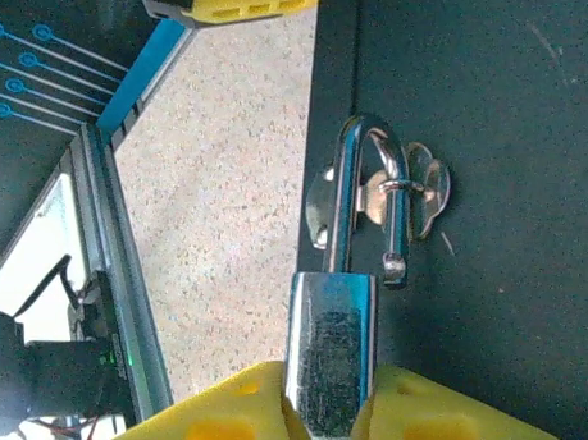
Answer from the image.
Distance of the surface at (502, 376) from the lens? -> The camera is 96 mm from the surface at (502, 376).
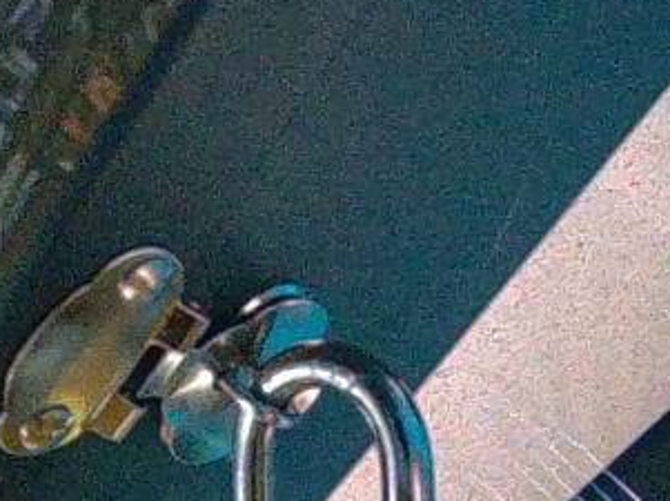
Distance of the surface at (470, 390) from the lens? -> The camera is 475 mm from the surface at (470, 390).
